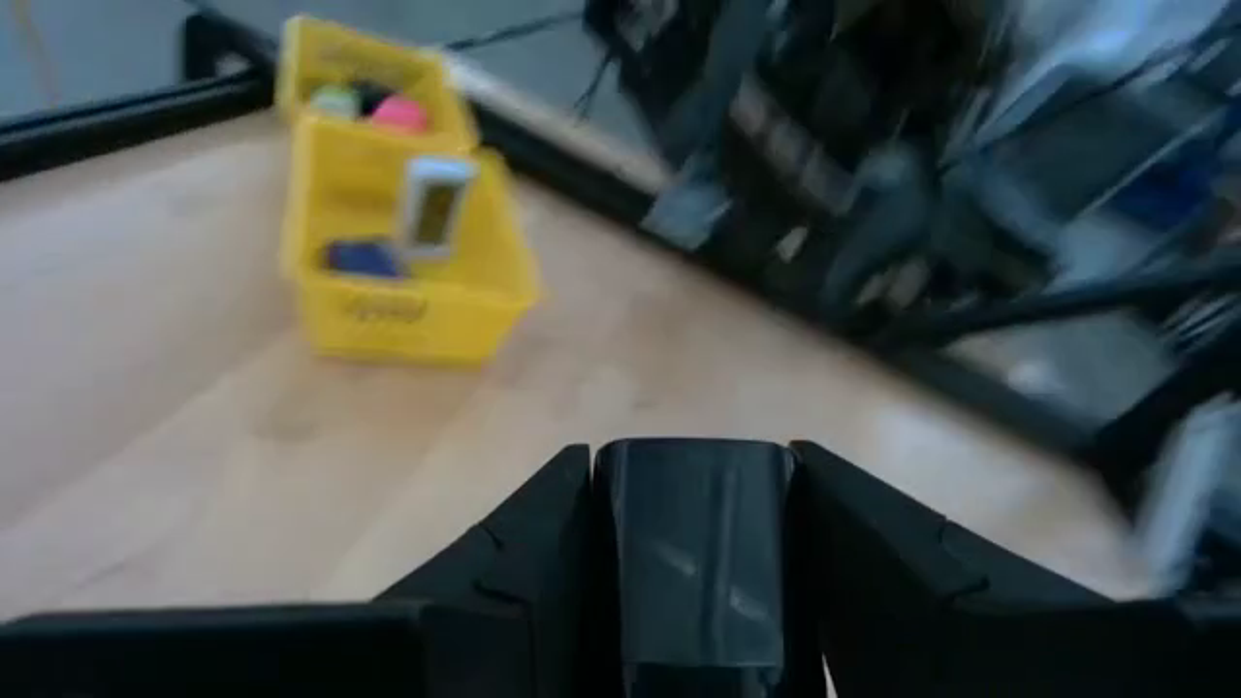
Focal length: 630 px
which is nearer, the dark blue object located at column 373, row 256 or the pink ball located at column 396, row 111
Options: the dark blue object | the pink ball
the dark blue object
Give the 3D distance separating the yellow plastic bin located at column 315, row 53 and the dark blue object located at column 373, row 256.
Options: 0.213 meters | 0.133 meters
0.213 meters
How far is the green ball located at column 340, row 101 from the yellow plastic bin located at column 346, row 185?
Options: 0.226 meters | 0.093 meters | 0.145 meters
0.093 meters
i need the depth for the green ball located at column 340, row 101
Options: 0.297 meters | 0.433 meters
0.433 meters
